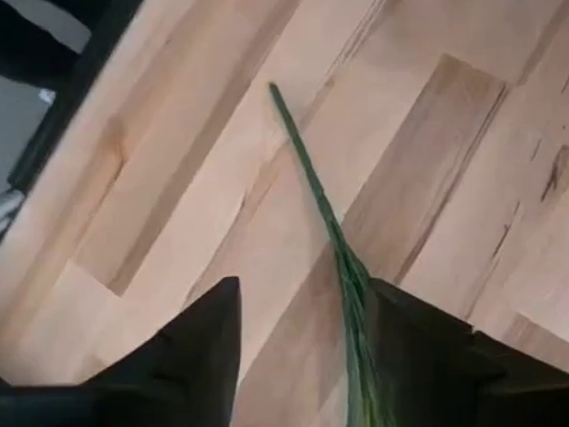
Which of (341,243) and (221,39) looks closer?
(341,243)

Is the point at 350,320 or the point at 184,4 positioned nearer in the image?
the point at 350,320

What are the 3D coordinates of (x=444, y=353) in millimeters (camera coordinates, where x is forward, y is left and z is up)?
(68, -26, -23)

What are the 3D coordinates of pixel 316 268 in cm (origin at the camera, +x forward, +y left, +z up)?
(23.0, -1.7, -3.0)

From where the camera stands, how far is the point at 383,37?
237mm

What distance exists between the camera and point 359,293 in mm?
221

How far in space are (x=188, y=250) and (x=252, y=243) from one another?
3.9 cm

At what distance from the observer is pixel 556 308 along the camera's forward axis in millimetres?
207

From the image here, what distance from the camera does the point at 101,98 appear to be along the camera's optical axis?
0.870 ft

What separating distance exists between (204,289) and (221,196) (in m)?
0.054

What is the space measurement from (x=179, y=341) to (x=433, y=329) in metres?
0.045

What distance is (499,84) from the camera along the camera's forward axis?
8.82 inches

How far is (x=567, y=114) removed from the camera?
0.711 feet

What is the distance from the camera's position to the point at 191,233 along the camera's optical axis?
0.803 feet

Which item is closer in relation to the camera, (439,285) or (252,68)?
(439,285)

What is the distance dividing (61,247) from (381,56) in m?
0.223

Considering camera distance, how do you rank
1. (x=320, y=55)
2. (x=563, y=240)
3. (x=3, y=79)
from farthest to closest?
(x=3, y=79), (x=320, y=55), (x=563, y=240)

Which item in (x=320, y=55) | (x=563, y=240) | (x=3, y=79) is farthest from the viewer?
(x=3, y=79)

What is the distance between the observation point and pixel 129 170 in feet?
0.840

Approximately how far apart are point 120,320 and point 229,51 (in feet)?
0.568

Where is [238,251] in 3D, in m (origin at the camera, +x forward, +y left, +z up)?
(0.239, 0.026, -0.021)

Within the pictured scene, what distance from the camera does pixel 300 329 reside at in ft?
0.743

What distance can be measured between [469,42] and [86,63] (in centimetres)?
23.1
